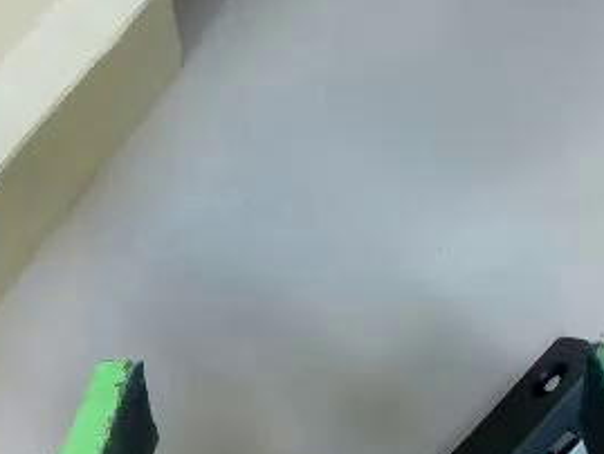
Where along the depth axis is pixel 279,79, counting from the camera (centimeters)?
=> 25.8
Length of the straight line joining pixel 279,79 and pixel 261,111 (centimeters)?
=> 1.2
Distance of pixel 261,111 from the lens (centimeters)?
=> 25.7
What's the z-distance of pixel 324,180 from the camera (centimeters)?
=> 25.8
